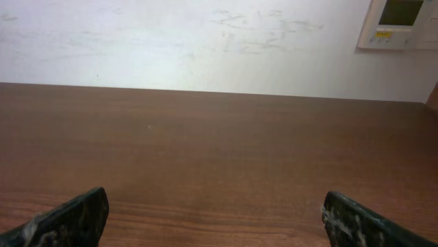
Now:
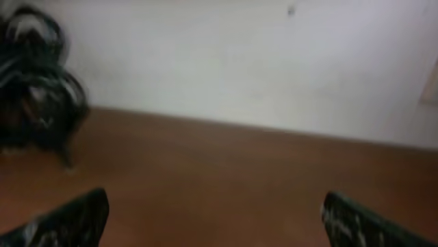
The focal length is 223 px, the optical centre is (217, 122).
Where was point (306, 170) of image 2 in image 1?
[250, 129]
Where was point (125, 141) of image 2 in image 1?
[17, 120]
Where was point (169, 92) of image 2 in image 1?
[83, 60]
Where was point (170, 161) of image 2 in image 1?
[83, 136]
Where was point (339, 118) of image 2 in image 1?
[280, 77]
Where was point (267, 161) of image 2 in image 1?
[207, 125]
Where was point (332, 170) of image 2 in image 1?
[278, 127]
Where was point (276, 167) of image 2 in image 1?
[218, 129]
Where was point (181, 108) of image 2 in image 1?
[101, 80]
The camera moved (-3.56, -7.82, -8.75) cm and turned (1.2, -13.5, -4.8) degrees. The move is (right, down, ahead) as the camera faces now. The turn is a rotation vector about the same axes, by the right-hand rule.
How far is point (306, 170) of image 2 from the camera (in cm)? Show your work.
In image 1: (250, 129)
Lens distortion: small
Corrected for the turn = (250, 129) rotated by (-1.2, 13.5, 4.8) degrees = (306, 140)
Disparity in y = 140 - 170 = -30 px
Pixels from centre = 140 - 122 = 18 px
Depth = (focal length · move down - pixels from centre · move ahead) / disparity = (223 · (-7.82) - 18 · (-8.75)) / (-30) = (-1743.86 - (-157.5)) / (-30) = -1586.36 / (-30) = 52.9 cm
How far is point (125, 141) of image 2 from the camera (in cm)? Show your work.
In image 1: (17, 120)
Lens distortion: small
Corrected for the turn = (17, 120) rotated by (-1.2, 13.5, 4.8) degrees = (97, 112)
Disparity in y = 112 - 141 = -29 px
Pixels from centre = 112 - 122 = -10 px
Depth = (focal length · move down - pixels from centre · move ahead) / disparity = (223 · (-7.82) - (-10) · (-8.75)) / (-29) = (-1743.86 - 87.5) / (-29) = -1831.36 / (-29) = 63.2 cm
